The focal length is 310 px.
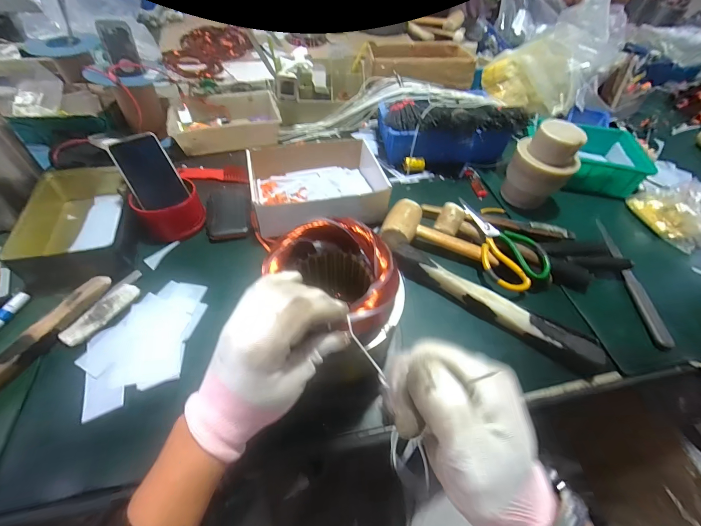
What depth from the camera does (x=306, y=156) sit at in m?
0.667

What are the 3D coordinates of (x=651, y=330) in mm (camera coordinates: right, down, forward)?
(464, 104, 472)

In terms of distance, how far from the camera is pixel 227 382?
226mm

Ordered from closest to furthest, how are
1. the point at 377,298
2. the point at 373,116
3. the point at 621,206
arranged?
the point at 377,298 → the point at 621,206 → the point at 373,116

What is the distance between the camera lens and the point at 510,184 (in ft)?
2.106

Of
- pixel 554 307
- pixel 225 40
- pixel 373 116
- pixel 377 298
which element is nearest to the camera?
pixel 377 298

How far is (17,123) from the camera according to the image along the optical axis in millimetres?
690

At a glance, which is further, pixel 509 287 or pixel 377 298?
pixel 509 287

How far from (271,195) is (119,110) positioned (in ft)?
1.553

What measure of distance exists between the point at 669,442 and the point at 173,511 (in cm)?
99.5

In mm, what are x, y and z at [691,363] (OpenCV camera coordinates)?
(507, 149, 456)

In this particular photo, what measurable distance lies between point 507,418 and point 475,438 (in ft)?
0.074

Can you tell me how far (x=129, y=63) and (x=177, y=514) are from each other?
0.857 m

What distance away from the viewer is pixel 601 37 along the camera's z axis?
840 mm

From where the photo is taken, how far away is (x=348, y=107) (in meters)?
0.803

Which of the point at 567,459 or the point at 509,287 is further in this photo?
the point at 567,459

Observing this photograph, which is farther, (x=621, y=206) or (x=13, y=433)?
(x=621, y=206)

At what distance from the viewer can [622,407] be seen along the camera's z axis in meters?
0.781

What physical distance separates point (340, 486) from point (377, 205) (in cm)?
88.1

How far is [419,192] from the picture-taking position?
0.679 metres

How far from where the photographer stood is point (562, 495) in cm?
18.8

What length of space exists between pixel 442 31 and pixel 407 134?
115.1cm

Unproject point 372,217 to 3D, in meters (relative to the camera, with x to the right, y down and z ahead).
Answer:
(0.042, -0.086, 0.581)
